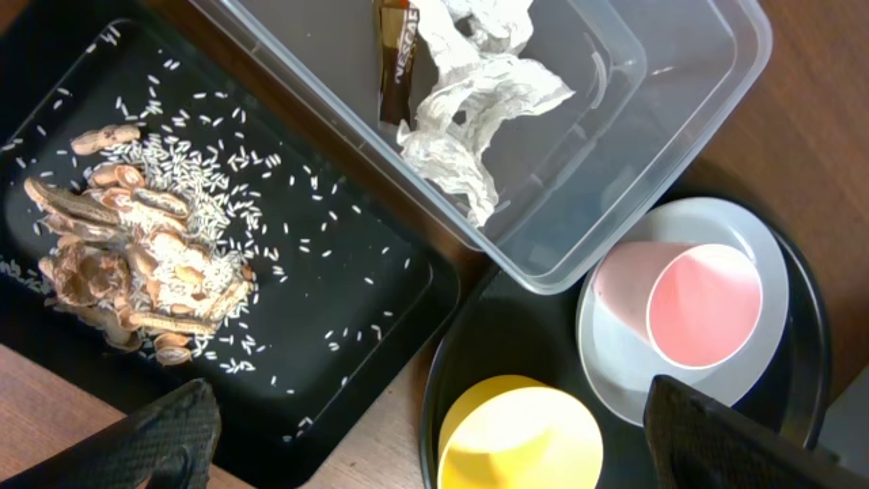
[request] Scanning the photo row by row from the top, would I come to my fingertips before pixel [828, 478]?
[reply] Yes.
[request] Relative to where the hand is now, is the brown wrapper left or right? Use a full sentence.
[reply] With the gripper as reference, the brown wrapper sits to the left.
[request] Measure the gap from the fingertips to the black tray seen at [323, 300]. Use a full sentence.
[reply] The black tray seen at [323, 300] is located 22.1 cm from the end effector's fingertips.
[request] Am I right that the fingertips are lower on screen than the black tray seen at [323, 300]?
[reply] Yes.
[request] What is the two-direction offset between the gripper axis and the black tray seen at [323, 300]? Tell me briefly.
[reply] Move the gripper 7.7 cm left and 9.5 cm down.
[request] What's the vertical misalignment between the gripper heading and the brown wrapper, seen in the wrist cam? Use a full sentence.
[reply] Aligning the fingers with the brown wrapper, as seen in the wrist camera, takes a vertical move of 4.3 cm up.
